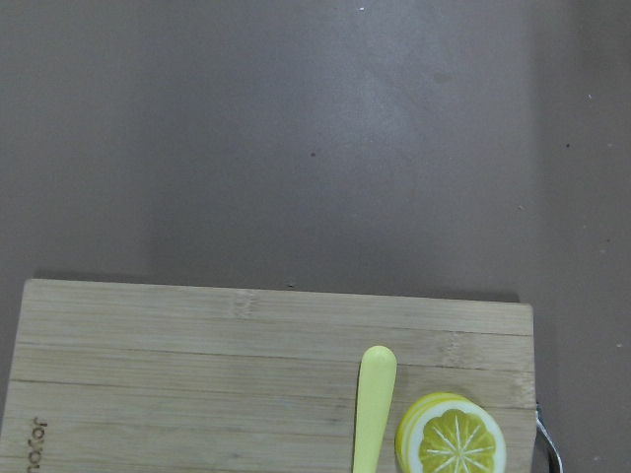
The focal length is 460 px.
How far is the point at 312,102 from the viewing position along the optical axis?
33.6cm

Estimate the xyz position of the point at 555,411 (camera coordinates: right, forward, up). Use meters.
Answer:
(0.157, 0.300, -0.116)

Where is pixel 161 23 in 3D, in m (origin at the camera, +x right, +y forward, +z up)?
(-0.118, 0.345, 0.161)

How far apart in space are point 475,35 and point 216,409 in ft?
1.07

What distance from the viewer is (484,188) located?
326 mm

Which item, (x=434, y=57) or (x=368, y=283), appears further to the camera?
(x=434, y=57)

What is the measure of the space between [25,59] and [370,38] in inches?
10.19

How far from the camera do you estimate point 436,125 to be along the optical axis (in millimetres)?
334

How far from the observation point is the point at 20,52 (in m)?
0.34

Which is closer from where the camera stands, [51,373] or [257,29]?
[51,373]

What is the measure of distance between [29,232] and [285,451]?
0.750 feet

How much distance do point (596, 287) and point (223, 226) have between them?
26.3 cm

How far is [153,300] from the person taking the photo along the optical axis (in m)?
0.30

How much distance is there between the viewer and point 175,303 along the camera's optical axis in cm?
29.7

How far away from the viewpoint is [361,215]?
1.055 feet

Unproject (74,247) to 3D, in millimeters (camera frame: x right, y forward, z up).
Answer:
(-167, 314, -9)

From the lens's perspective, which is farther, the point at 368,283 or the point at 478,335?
the point at 368,283

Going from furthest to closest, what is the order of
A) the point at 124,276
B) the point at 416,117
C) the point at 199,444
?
the point at 416,117, the point at 124,276, the point at 199,444

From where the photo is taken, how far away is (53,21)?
1.129ft

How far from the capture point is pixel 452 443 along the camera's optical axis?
0.26 m

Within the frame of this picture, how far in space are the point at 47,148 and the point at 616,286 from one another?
1.354 feet

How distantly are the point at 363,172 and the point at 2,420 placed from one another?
11.54 inches

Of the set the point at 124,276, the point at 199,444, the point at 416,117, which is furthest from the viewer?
the point at 416,117
